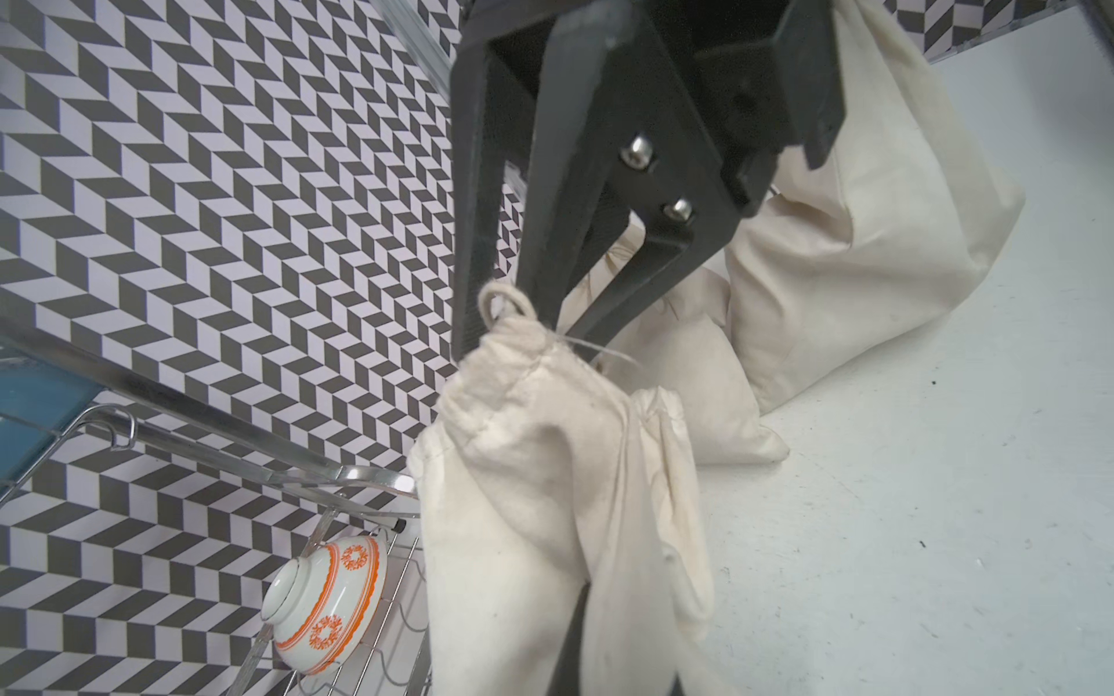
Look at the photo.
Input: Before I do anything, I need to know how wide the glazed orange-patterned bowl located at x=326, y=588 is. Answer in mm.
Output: Approx. 94 mm
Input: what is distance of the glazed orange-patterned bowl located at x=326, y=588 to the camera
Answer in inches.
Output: Approx. 13.9 in
